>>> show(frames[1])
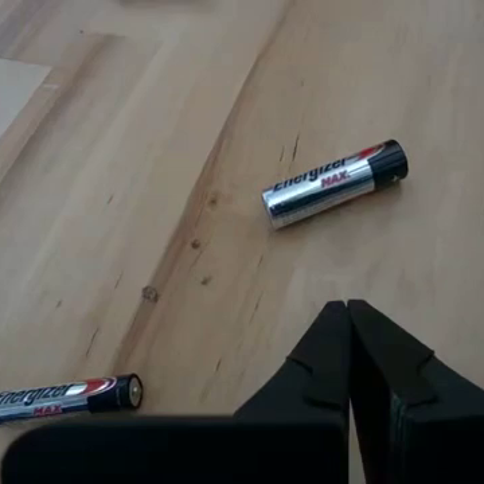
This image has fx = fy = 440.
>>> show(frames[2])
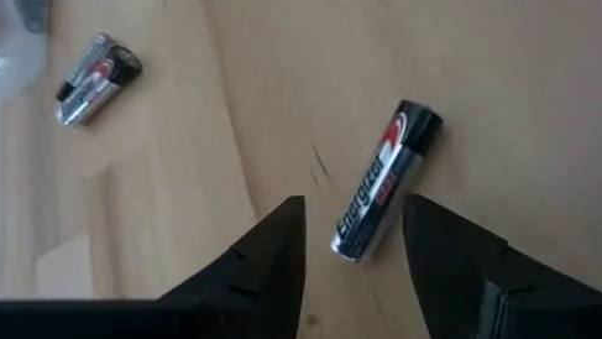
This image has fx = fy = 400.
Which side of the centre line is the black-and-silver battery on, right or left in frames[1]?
Right.
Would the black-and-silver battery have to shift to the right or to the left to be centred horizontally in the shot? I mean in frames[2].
Right.
